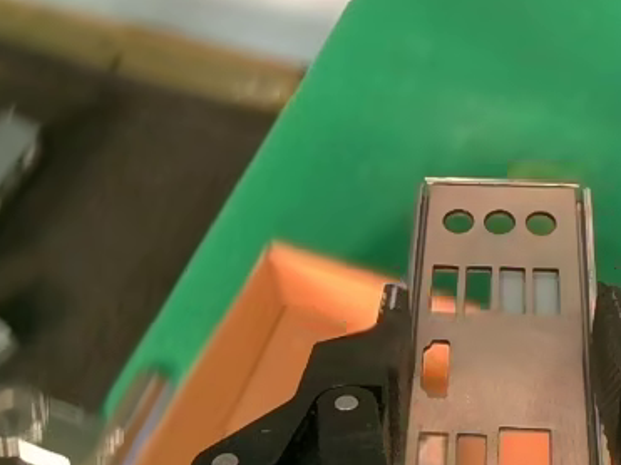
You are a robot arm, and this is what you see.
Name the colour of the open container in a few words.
Bright orange

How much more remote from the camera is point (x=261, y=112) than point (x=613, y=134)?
~14.1 cm

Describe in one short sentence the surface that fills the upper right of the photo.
It is a plain, smooth green surface with a straight edge running diagonally.

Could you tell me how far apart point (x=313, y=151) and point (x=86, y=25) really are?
~27.5 cm

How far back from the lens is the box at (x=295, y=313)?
~34.2 cm

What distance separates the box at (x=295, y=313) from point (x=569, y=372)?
~19.9 cm

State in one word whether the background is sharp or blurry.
Blurry

